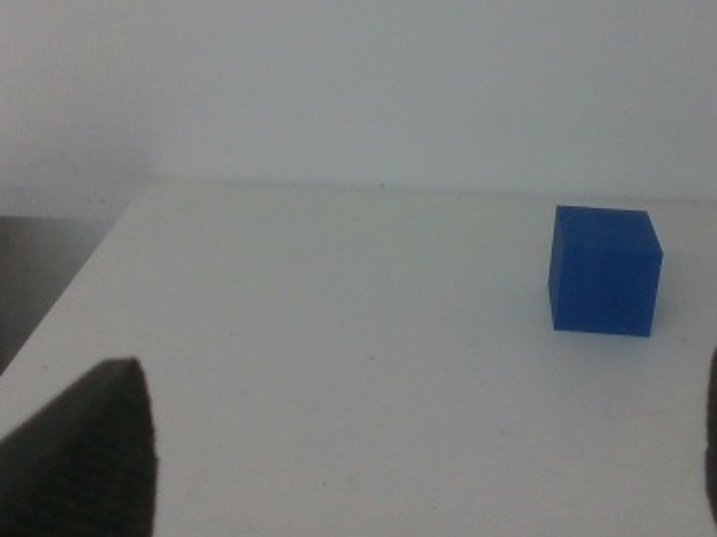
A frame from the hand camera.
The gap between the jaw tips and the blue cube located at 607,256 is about 372 millimeters.
